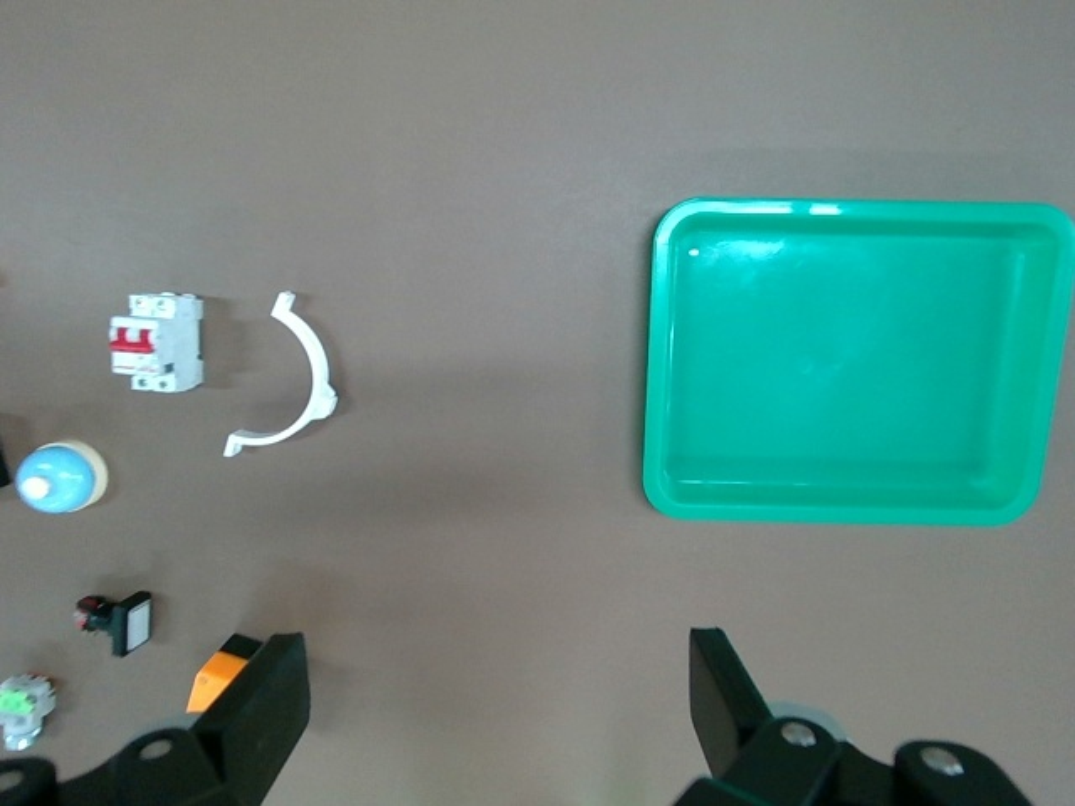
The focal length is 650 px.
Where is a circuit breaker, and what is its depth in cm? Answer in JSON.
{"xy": [157, 343], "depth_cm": 49.9}
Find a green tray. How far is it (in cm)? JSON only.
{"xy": [654, 370], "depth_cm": 53.2}
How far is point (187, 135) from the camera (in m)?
0.530
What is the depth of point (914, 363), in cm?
54.9
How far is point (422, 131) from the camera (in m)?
0.525
